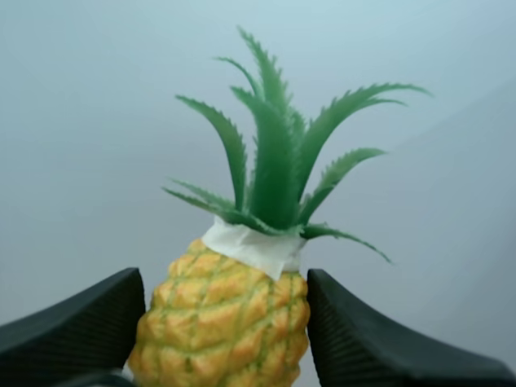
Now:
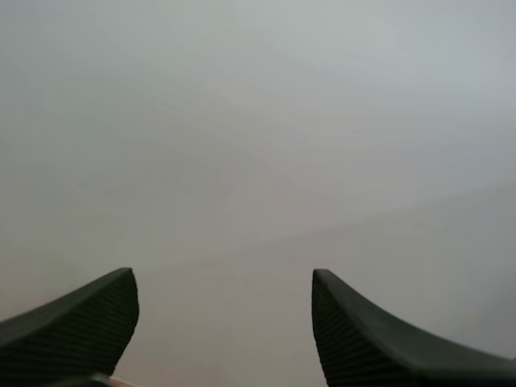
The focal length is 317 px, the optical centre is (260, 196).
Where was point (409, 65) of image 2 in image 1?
out of view
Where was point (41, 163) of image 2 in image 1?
[8, 207]
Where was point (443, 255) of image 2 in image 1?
[454, 185]
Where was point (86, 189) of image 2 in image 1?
[62, 222]
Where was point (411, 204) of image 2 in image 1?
[404, 141]
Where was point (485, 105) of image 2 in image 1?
[452, 10]
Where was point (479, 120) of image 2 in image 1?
[451, 27]
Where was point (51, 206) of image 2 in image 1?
[33, 250]
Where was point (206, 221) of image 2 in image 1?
[194, 220]
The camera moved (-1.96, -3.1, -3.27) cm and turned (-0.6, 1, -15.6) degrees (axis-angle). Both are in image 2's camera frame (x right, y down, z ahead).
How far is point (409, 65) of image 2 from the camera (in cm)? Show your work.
In image 1: out of view, so can't triangulate
Depth ≈ 34.5 cm
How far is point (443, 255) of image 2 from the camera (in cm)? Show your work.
In image 1: (454, 185)
Lens distortion: small
Corrected for the turn = (454, 185) rotated by (0.6, -1, 15.6) degrees = (443, 233)
Shift in y = 233 − 255 = -22 px
Pixels from centre = 233 − 196 = 37 px
Depth = (focal length × move down − pixels from centre × move ahead) ÷ shift = (317 × (-3.1) − 37 × (-3.27)) ÷ (-22) = (-982.7 − (-120.99)) ÷ (-22) = -861.71 ÷ (-22) = 39.2 cm
